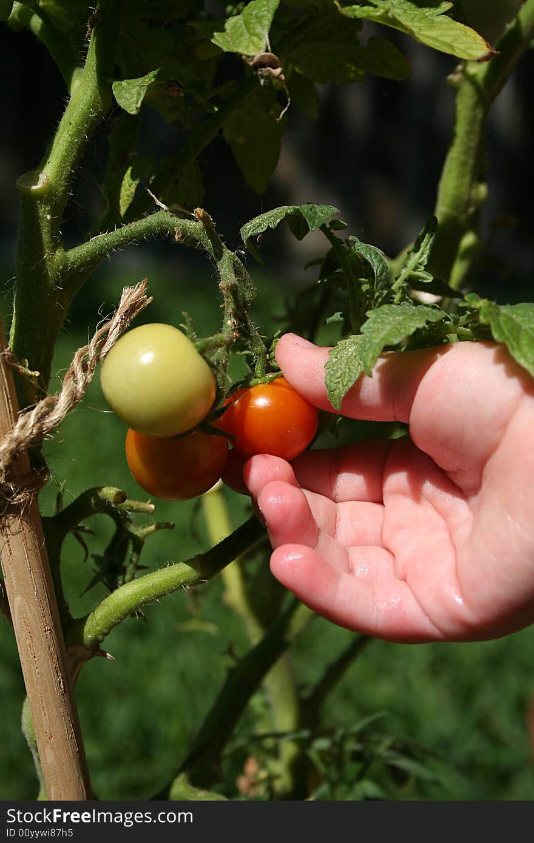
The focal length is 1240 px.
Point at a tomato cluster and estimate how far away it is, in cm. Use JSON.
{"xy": [181, 402], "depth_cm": 31.3}
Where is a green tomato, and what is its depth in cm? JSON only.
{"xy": [158, 381], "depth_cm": 31.0}
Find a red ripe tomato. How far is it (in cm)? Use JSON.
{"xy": [176, 463], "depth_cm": 33.2}
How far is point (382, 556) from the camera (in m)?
0.358
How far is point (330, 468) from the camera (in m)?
0.374
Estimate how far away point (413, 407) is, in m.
0.338
